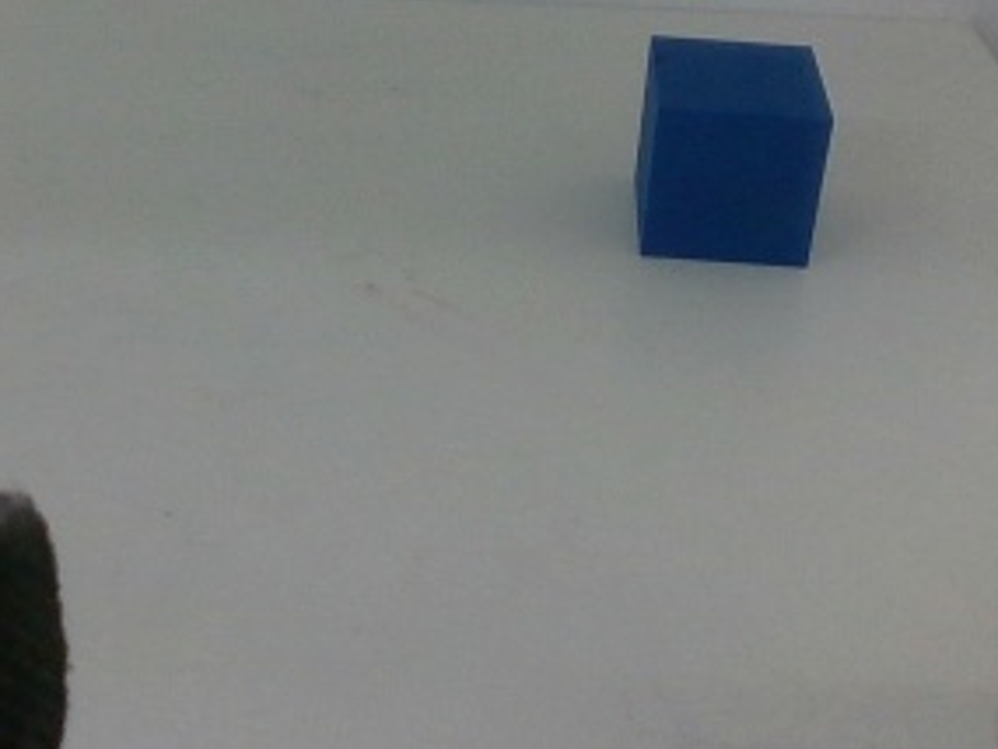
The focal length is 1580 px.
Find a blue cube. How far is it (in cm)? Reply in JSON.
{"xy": [737, 120], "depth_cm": 44.7}
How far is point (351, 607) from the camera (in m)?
0.338
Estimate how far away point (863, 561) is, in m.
0.357
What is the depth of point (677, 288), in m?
0.457
